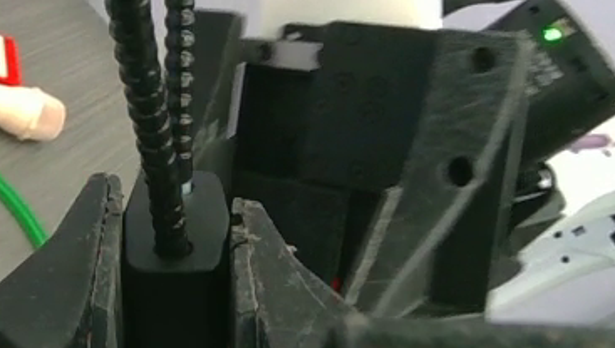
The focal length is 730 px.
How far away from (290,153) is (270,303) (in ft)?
0.451

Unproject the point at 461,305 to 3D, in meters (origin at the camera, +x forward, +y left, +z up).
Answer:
(0.212, -0.042, -0.036)

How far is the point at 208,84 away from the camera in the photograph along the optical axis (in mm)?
210

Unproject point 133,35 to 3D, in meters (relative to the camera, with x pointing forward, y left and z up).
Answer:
(0.089, 0.022, 0.018)

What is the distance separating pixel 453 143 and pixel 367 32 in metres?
0.048

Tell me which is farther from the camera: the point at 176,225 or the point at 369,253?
the point at 369,253

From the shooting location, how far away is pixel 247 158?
23.5cm

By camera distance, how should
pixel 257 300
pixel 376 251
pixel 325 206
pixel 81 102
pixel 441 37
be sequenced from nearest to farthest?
pixel 257 300, pixel 376 251, pixel 441 37, pixel 325 206, pixel 81 102

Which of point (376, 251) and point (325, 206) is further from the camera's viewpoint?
point (325, 206)

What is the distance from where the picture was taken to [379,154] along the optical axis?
0.714 feet

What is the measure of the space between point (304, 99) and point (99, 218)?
122 millimetres

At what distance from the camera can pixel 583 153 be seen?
0.404m

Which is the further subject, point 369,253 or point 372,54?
point 372,54

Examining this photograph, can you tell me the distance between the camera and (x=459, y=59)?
19.8 centimetres

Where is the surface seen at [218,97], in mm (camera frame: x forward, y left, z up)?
(211, 26, 22)

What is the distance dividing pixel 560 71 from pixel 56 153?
523 mm

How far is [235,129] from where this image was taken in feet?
0.749

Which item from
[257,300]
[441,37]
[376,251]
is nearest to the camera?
[257,300]

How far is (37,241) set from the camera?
23.47 inches

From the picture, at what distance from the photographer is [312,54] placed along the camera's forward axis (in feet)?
0.745

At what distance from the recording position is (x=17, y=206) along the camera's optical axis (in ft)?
1.969

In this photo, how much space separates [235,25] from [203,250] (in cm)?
11.3

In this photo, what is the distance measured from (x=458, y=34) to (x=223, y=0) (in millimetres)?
710
